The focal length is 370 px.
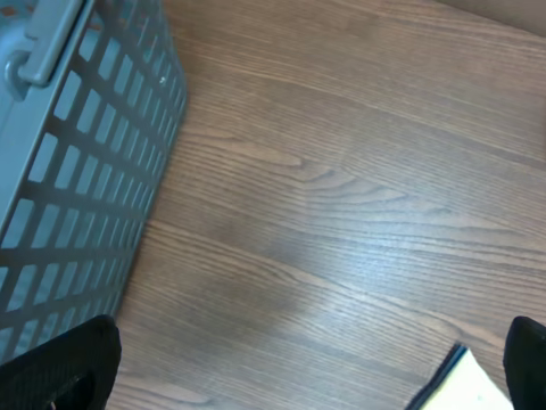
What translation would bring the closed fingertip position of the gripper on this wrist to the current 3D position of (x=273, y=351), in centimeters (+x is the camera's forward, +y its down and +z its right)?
(31.7, 12.9, -0.6)

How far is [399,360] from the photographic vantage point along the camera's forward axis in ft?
1.32

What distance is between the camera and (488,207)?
0.42 m

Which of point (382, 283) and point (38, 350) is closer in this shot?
point (38, 350)

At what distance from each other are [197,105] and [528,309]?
459mm

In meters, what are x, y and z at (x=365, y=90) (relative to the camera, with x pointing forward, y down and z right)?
(0.448, -0.141, 0.115)

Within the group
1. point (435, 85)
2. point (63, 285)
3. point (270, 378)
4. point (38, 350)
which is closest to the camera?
point (38, 350)

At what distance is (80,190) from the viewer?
0.820ft

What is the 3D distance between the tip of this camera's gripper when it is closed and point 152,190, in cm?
33.1

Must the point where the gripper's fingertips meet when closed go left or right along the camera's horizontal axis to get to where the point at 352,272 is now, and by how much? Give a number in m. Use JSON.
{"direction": "right", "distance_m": 0.084}

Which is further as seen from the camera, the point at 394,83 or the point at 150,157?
the point at 394,83

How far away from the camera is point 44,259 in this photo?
23.3cm

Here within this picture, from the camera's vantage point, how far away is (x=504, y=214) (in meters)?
0.42

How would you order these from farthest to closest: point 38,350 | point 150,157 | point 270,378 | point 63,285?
point 270,378
point 150,157
point 63,285
point 38,350

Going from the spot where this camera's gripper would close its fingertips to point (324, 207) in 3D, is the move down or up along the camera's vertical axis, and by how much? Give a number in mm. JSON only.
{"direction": "up", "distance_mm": 31}

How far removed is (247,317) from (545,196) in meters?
0.38

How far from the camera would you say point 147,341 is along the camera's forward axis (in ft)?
1.39

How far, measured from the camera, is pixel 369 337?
408mm

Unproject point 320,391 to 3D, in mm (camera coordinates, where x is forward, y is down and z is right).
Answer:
(404, 206, 53)

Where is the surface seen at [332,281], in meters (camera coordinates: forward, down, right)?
(0.418, 0.088, 0.069)

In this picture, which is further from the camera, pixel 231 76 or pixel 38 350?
pixel 231 76

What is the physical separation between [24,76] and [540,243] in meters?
0.50

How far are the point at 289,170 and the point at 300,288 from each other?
13.8cm

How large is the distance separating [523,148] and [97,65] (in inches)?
18.05

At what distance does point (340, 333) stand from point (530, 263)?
9.44 inches

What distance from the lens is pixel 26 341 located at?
0.24m

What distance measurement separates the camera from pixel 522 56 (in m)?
0.44
